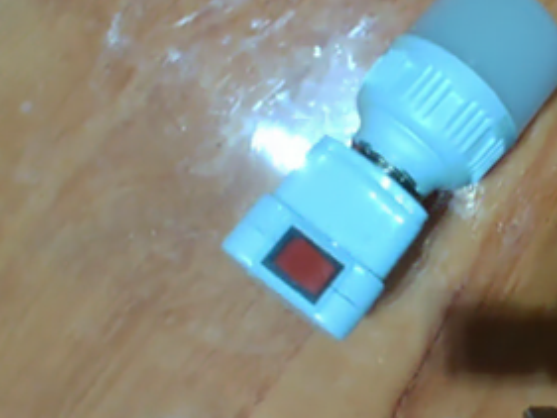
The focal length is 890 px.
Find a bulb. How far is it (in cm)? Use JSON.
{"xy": [468, 72], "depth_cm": 25.8}
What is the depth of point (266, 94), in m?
0.32
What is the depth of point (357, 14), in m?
0.31
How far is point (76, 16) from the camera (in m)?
0.32
